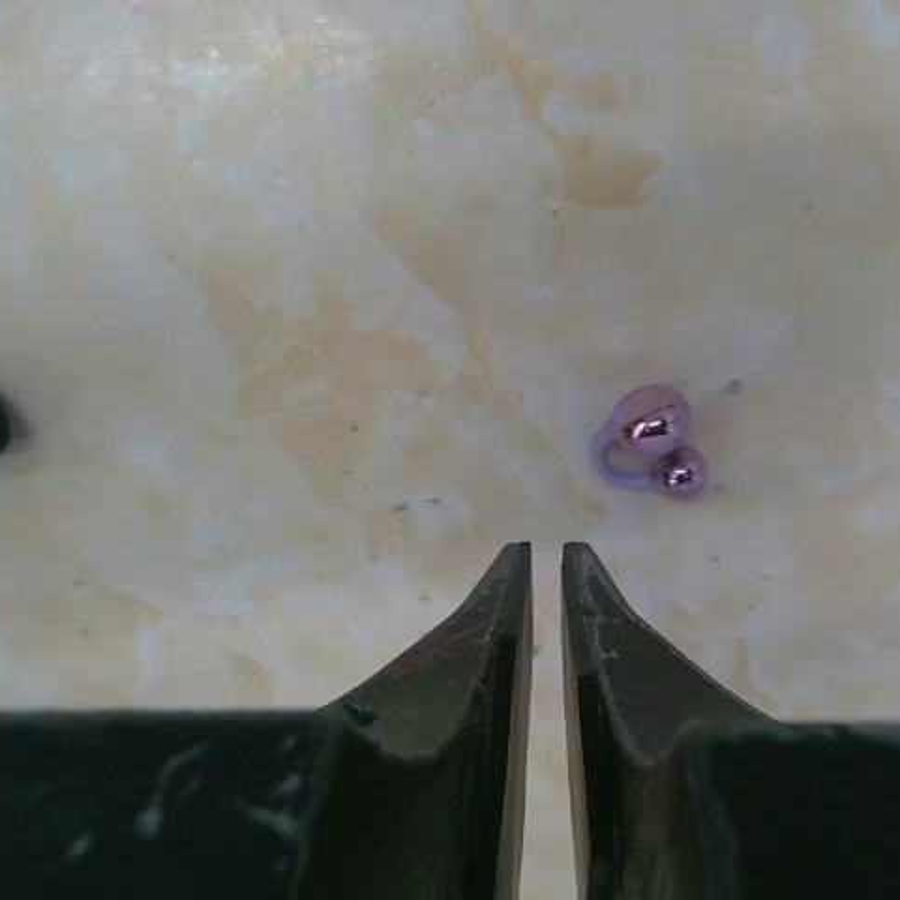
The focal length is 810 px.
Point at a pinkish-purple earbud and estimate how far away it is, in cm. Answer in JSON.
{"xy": [642, 435], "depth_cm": 19.1}
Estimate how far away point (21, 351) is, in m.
0.17
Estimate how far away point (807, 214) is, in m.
0.18
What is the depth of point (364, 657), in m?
0.20
